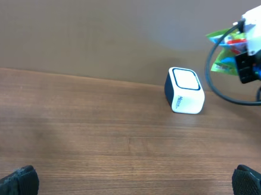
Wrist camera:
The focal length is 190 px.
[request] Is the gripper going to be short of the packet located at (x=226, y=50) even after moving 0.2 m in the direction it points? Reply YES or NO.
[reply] YES
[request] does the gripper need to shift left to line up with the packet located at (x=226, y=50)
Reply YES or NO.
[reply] NO
